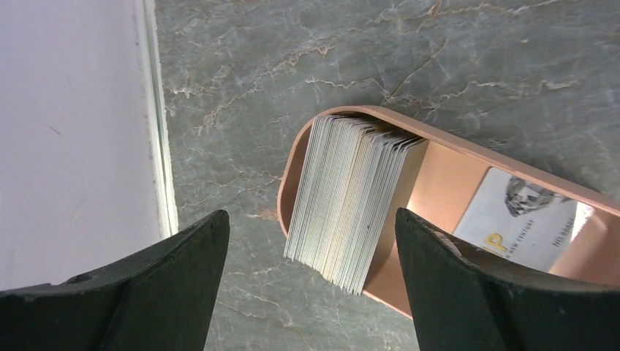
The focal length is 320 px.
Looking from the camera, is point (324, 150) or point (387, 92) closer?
point (324, 150)

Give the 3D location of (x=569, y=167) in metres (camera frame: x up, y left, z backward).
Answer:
(0.005, -0.137, -0.168)

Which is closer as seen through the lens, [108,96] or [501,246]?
[501,246]

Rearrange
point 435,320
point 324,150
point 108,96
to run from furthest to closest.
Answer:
point 108,96, point 324,150, point 435,320

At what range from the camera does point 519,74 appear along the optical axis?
0.167 metres

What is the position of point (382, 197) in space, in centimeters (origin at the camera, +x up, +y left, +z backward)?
(-1.0, -3.2, -15.2)

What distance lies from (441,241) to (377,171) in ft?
0.179

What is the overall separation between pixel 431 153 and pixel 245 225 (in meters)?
0.163

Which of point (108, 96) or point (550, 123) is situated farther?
point (108, 96)

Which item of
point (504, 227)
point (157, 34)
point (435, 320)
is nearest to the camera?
point (435, 320)

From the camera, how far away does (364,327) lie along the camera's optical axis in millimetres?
246

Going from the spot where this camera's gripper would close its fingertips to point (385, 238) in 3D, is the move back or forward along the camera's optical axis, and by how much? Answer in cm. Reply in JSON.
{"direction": "forward", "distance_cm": 2.6}

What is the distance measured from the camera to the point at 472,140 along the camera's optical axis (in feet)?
0.604

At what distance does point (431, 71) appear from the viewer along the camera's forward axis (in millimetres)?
184

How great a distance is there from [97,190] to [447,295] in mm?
338

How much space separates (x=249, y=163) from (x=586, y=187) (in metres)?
0.215

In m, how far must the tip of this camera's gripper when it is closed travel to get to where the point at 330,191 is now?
0.018

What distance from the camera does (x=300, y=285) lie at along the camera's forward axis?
0.262 m

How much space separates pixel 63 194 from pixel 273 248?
200 millimetres

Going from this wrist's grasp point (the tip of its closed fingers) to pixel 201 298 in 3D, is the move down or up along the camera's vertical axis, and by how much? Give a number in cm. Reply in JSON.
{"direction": "down", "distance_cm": 2.5}

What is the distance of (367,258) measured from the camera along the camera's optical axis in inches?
6.50

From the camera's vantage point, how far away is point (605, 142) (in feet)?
0.523

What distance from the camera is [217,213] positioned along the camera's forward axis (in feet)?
0.445

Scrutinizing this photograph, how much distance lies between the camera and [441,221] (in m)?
0.198

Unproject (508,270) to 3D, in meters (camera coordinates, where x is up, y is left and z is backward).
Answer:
(-0.023, -0.047, -0.077)

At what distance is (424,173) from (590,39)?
0.102m

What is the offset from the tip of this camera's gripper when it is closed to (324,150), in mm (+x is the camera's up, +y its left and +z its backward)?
(32, -7, -8)
